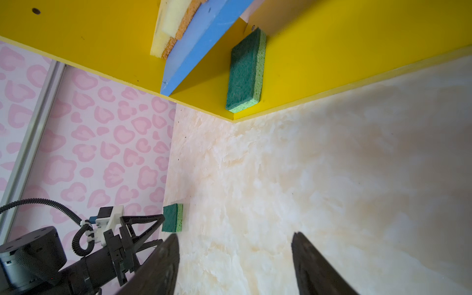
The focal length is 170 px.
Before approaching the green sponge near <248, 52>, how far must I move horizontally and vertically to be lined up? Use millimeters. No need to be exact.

Right by 26 mm; up by 97 mm

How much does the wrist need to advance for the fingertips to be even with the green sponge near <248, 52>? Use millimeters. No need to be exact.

248 mm

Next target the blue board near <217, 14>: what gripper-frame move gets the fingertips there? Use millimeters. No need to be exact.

Left by 9 mm; up by 112 mm; forward by 69 mm

